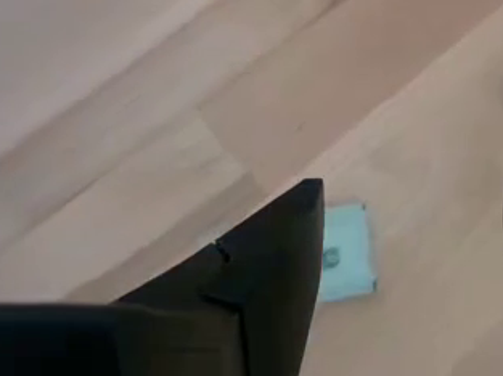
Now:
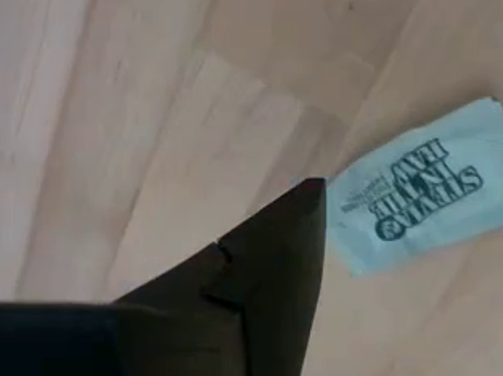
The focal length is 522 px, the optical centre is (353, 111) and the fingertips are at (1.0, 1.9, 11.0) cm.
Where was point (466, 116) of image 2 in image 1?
[343, 212]
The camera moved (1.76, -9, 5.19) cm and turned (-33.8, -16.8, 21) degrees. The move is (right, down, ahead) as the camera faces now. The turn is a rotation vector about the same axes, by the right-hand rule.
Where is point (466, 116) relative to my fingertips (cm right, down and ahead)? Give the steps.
Same point in image 1: (343, 212)
Lens distortion: small
With the camera's turn undone = (343, 212) rotated by (33.8, 16.8, -21) degrees = (485, -142)
Shift in y = -142 - 116 = -258 px
Pixels from centre = -142 - 111 = -253 px
Depth = (focal length * move down - pixels from centre * move ahead) / shift = (522 * (-9) - (-253) * 5.19) / (-258) = (-4698 - (-1313.07)) / (-258) = -3384.93 / (-258) = 13.1 cm
Right of the camera = (x - centre x) * depth / focal length = (466 - 353) * 13.1 / 522 = 2.8 cm
Down from the camera = (y - centre y) * depth / focal length = (116 - 111) * 13.1 / 522 = 0.1 cm
Offset = (right, down, depth) - fingertips = (2.8, 0.1, 13.1) - (1.0, 1.9, 11.0) = (1.8, -1.8, 2.1) cm
Between the fingers? no
